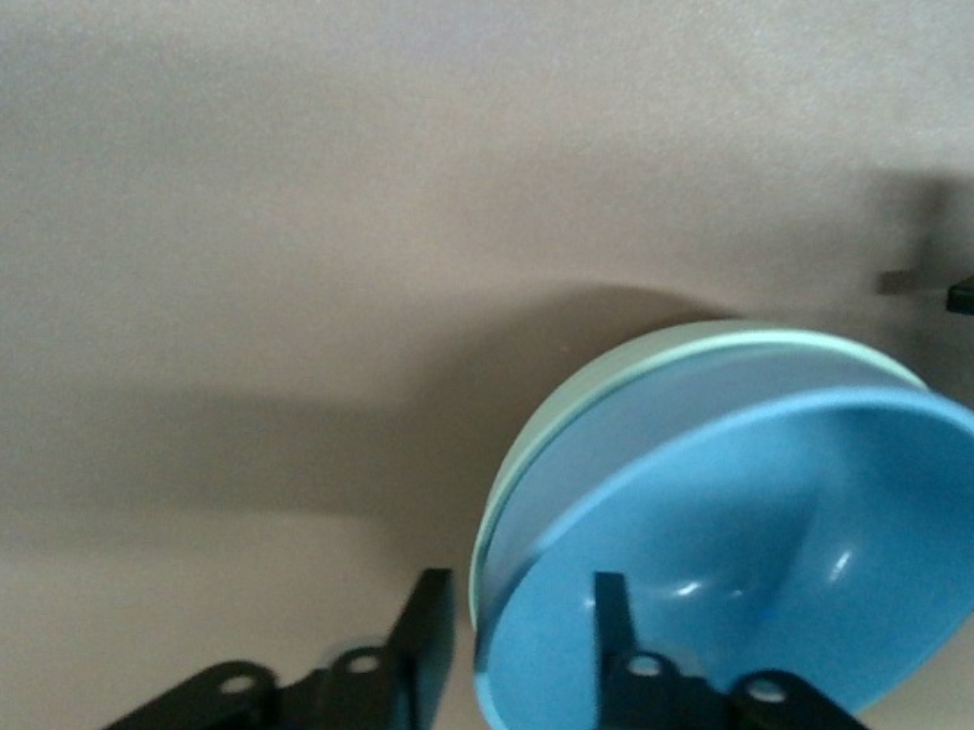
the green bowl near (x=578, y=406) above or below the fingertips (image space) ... above
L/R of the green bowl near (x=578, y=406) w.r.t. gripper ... right
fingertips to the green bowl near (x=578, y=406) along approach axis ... 0.006 metres
